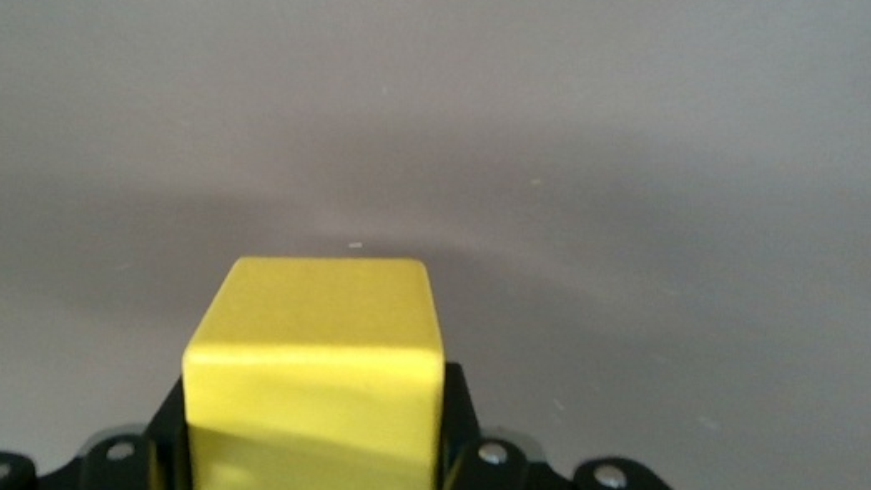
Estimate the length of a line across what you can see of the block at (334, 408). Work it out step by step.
Real span ~ 4.9 cm
Endpoints: (186, 408), (439, 408)
Span in the image = 439 - 186 = 253 px
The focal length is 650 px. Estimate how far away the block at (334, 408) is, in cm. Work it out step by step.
Depth = focal length * real span / span in the image = 650 * 4.9 / 253 = 12.6 cm
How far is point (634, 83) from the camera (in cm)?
20.9
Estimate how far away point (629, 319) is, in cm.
22.8
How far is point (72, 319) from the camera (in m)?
0.231
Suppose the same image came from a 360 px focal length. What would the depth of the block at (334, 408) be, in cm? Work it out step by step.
Depth = focal length * real span / span in the image = 360 * 4.9 / 253 = 7.0 cm
